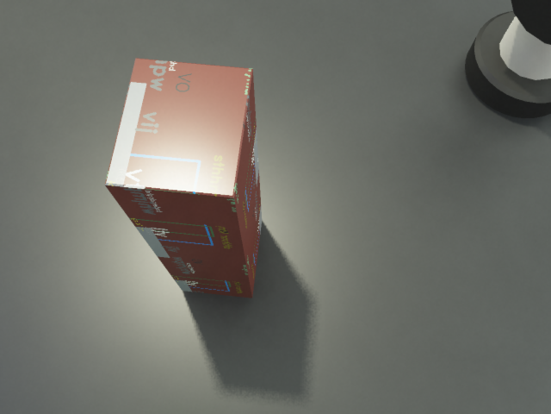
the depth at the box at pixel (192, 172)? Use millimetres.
246
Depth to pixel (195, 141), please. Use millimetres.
252
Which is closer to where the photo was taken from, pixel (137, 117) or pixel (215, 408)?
pixel (137, 117)
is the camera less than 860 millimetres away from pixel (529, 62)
Yes
